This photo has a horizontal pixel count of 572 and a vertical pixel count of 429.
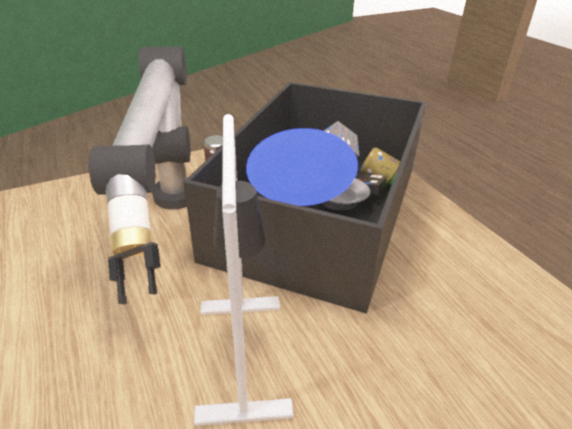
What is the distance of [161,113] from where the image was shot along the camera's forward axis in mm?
984

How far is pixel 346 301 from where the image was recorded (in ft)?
3.022

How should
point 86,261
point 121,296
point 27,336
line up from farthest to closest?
point 86,261, point 27,336, point 121,296

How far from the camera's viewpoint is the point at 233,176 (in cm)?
54.0

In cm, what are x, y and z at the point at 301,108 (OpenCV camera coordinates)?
(4.7, -32.2, 137.4)

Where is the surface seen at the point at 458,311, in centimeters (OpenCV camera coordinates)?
(35.0, 19.7, 93.0)

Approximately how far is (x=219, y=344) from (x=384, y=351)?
12.20 inches

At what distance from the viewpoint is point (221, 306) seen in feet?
2.994

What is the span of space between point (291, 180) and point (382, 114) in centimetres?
43.2

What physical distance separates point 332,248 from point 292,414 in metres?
0.297

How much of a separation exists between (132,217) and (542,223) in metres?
2.352

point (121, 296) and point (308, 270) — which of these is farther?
point (308, 270)

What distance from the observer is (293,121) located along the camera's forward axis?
141.0 cm

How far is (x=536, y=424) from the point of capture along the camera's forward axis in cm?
74.0

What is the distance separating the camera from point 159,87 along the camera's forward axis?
101.1 centimetres

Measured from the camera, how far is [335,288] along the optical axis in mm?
911

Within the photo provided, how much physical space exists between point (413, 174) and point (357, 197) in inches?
11.34

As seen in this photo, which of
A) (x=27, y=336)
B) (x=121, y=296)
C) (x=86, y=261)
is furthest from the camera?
(x=86, y=261)

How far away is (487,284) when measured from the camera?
3.259 feet

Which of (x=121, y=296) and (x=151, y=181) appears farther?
(x=151, y=181)

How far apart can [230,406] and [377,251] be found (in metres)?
0.366

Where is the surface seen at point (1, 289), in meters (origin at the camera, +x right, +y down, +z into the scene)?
(-0.612, 0.160, 0.954)

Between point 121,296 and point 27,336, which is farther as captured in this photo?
point 27,336
